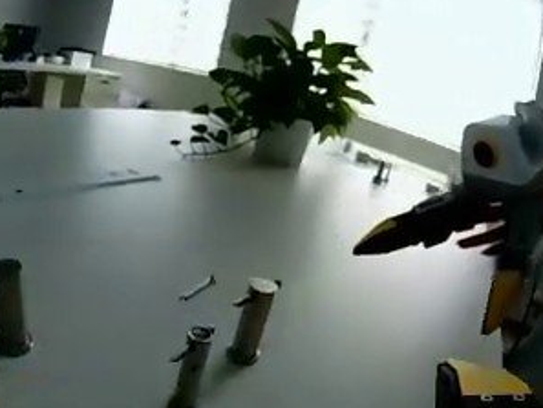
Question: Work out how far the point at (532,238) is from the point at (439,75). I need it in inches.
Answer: Roughly 94 in.

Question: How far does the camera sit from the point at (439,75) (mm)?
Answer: Roughly 2285 mm.

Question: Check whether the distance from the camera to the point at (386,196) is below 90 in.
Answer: yes

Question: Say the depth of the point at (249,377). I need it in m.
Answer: Approximately 0.26 m.

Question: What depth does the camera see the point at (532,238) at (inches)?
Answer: It's roughly 10 in from the lens.

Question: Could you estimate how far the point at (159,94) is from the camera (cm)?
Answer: About 357 cm.

